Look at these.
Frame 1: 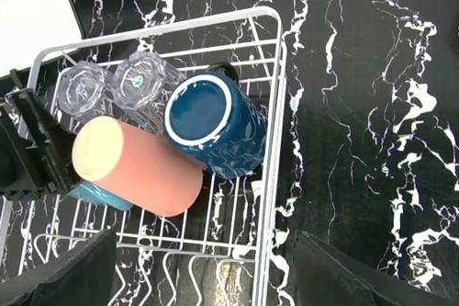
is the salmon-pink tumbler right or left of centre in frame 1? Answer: left
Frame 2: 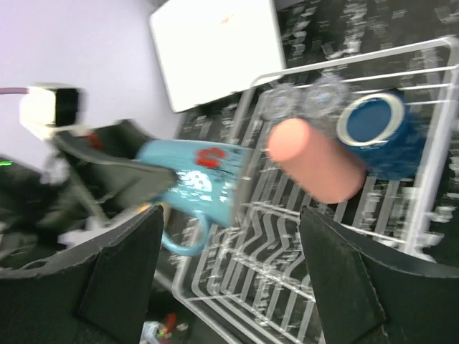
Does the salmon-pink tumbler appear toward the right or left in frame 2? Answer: right
